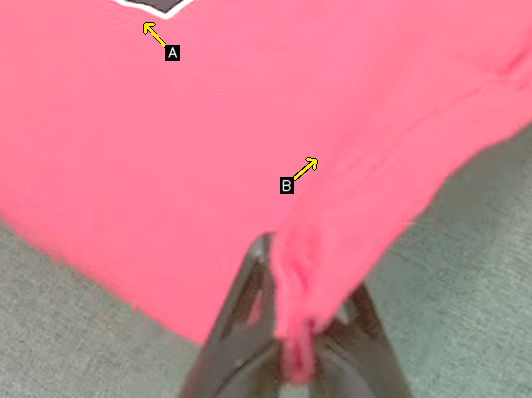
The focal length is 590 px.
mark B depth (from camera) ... 18.0 centimeters.
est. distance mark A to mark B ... 8.9 centimeters.
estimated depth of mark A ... 22.1 centimeters.
